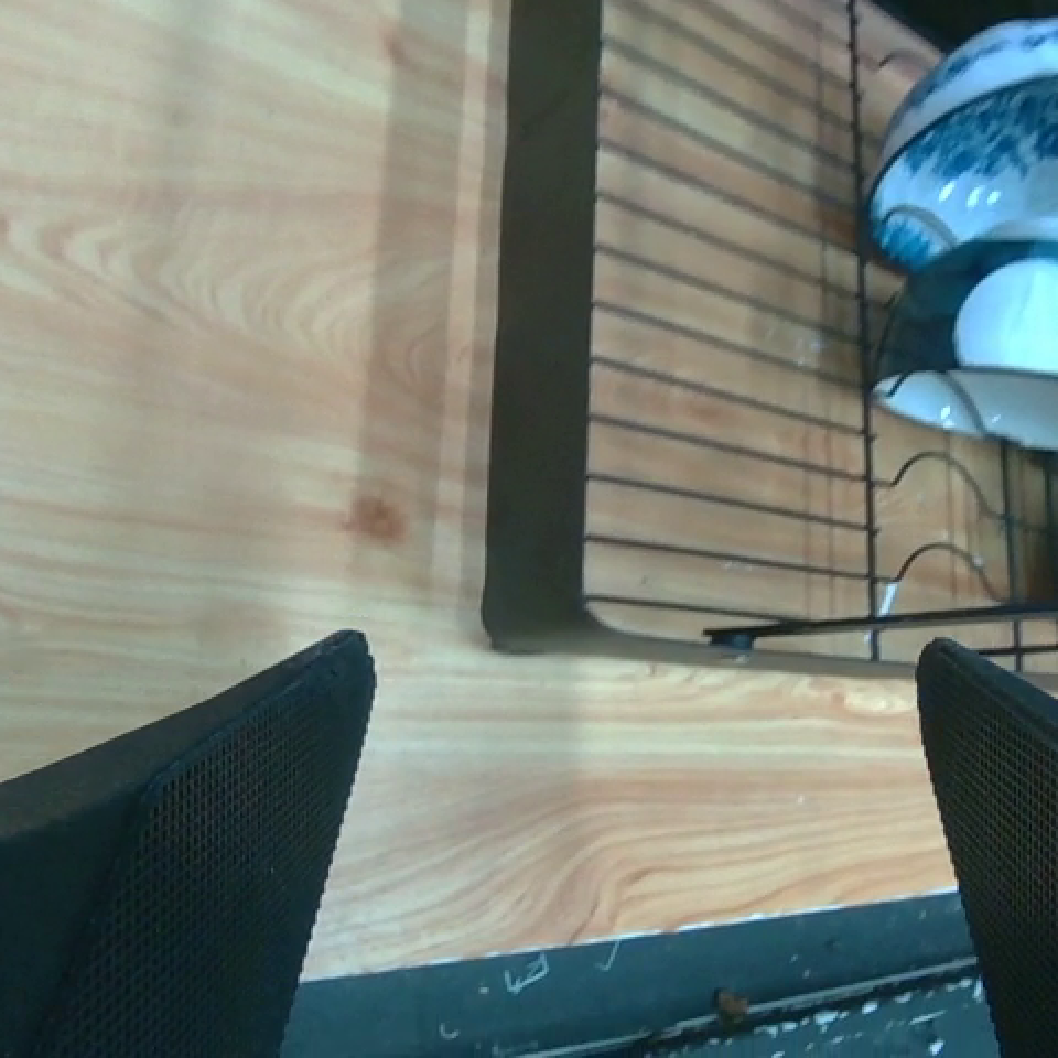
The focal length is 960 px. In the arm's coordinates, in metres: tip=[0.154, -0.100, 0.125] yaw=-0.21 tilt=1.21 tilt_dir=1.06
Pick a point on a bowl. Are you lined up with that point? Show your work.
Bowl: pixel (1043, 131)
Going straight down, the gripper lands at: (348, 691)
Error right in the picture: about 0.223 m
Error up in the picture: about 0.223 m
Picture right, in the arm's axes = (cos(yaw), sin(yaw)) = (cos(-0.21), sin(-0.21)) = (0.978, -0.208)
Picture up, in the arm's axes = (-sin(yaw), cos(yaw)) = (0.208, 0.978)
Move = error right * picture right + error up * picture up = 0.223 * (0.978, -0.208) + 0.223 * (0.208, 0.978) = (0.264, 0.172) m
New position = tip + move = (0.154, -0.100) + (0.264, 0.172) = (0.418, 0.072) m
Length of the move = sqrt(0.264^2 + 0.172^2) = 0.315 m
Lined up (within 0.02 m)? 0.315 >= 0.02, so no
